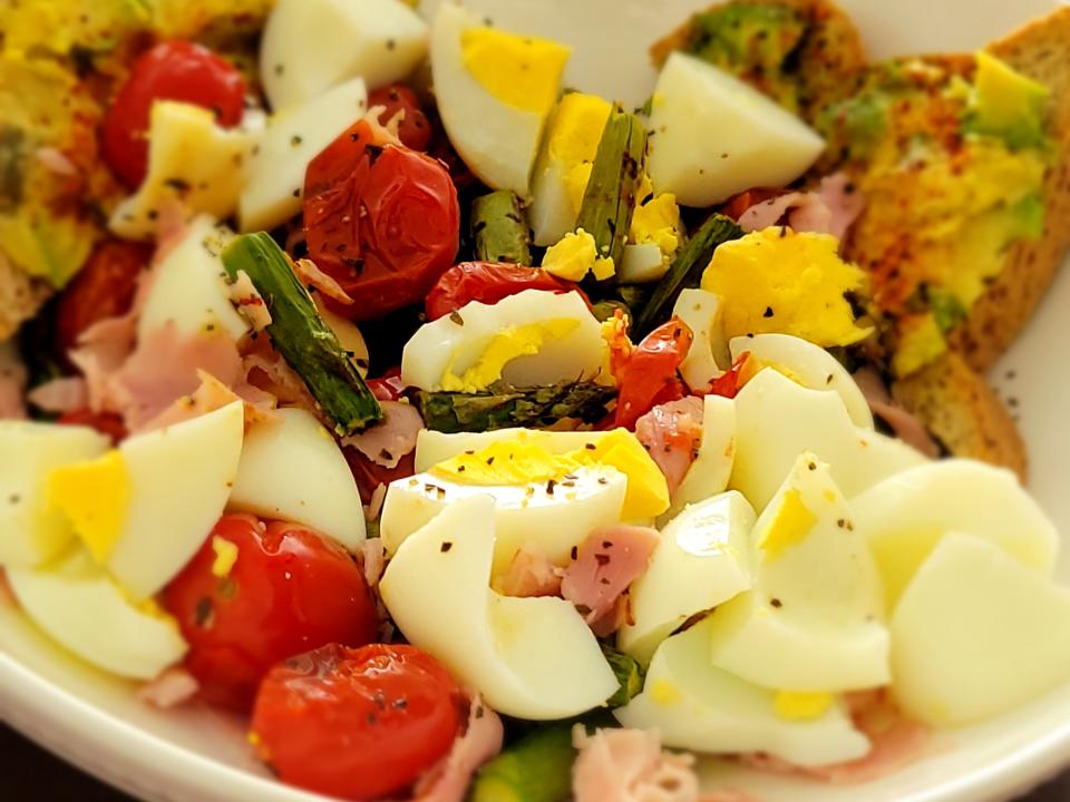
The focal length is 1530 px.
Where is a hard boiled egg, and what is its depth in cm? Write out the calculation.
Position in the image: (733, 710)
Opposite edges: (644, 683), (867, 750)
Size in the image = √((867 − 644)² + (750 − 683)²) = 233 px
Actual size ≈ 3.9 cm
Depth = focal length × actual size ÷ size in the image = 1530 × 3.9 ÷ 233 = 25.6 cm
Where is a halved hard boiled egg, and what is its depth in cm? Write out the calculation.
Position in the image: (493, 623)
Opposite edges: (406, 540), (586, 710)
Size in the image = √((586 − 406)² + (710 − 540)²) = 248 px
Actual size ≈ 4.2 cm
Depth = focal length × actual size ÷ size in the image = 1530 × 4.2 ÷ 248 = 25.9 cm
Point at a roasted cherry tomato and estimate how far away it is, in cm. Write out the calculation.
Position in the image: (264, 604)
Opposite edges: (184, 635), (358, 568)
Size in the image = √((358 − 184)² + (635 − 568)²) = 186 px
Actual size ≈ 3.1 cm
Depth = focal length × actual size ÷ size in the image = 1530 × 3.1 ÷ 186 = 25.5 cm
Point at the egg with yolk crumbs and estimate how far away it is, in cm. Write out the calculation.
Position in the image: (787, 286)
Opposite edges: (709, 266), (872, 331)
Size in the image = √((872 − 709)² + (331 − 266)²) = 175 px
Actual size ≈ 3.6 cm
Depth = focal length × actual size ÷ size in the image = 1530 × 3.6 ÷ 175 = 31.5 cm
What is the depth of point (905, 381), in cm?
31.5
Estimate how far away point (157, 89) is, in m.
0.30
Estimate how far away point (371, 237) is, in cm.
32.0
